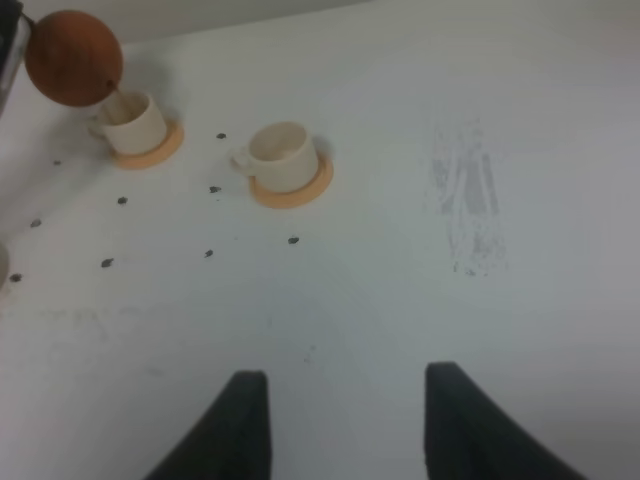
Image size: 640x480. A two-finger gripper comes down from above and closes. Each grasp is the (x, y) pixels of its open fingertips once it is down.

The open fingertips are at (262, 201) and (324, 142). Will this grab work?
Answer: Yes

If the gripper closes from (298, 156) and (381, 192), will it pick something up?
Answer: No

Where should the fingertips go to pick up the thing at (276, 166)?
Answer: [[248, 199], [325, 139]]

